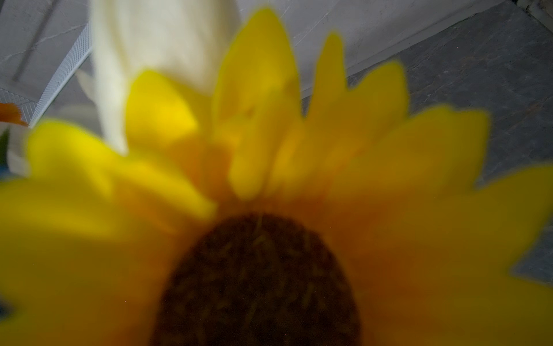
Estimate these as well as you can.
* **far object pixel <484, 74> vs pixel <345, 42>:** Pixel <345, 42>.
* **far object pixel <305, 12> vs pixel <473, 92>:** Pixel <305, 12>.
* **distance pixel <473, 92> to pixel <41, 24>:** 65 cm.
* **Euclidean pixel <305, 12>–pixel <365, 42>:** 13 cm.
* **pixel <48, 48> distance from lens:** 34 cm.
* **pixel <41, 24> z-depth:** 31 cm.
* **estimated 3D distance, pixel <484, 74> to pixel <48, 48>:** 69 cm.
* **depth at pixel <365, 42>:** 36 cm.
